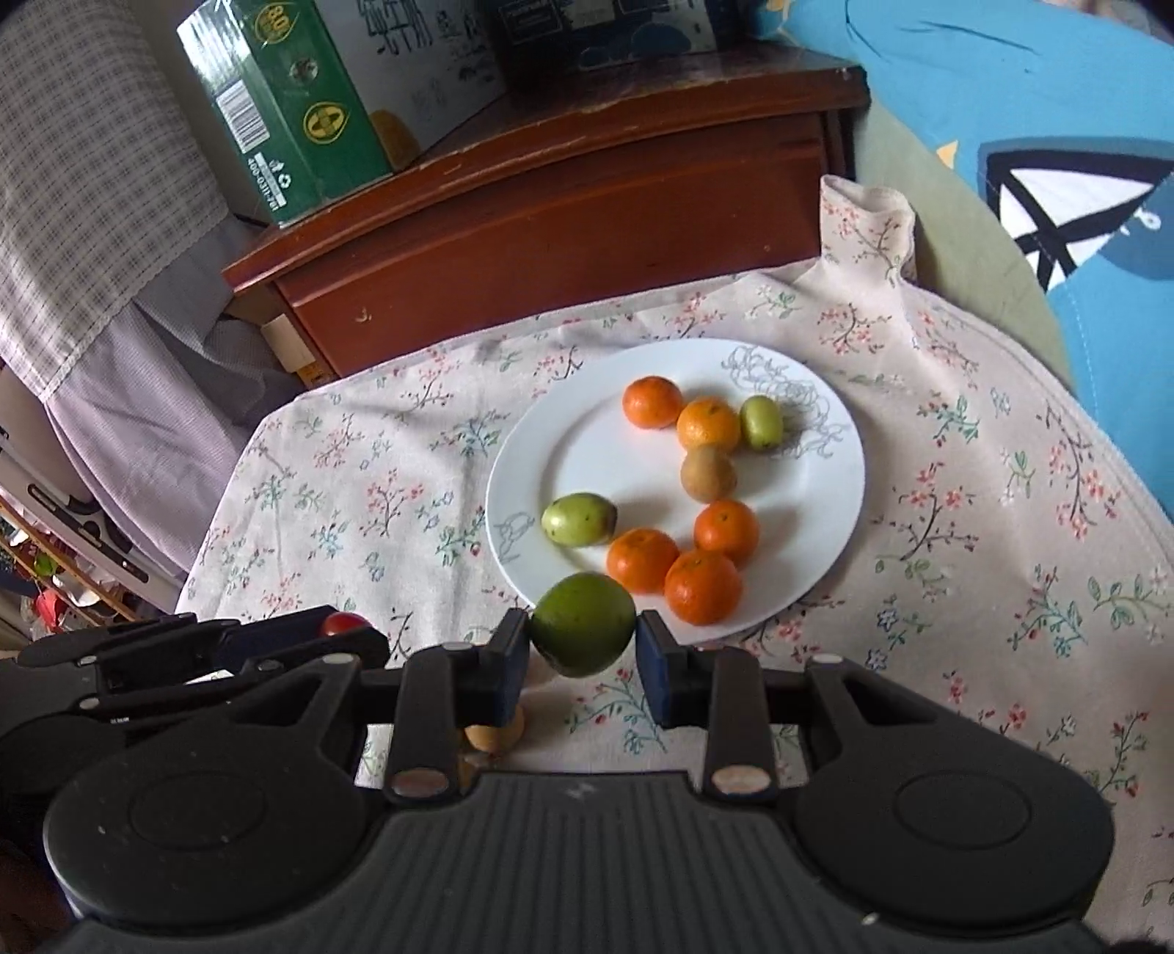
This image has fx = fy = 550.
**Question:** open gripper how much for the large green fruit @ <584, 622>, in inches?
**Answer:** 1.1 inches

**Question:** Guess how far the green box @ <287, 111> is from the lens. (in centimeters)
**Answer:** 25.7 centimeters

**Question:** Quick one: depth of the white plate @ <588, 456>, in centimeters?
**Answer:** 31.8 centimeters

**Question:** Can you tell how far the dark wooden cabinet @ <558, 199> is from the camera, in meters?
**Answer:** 0.331 meters

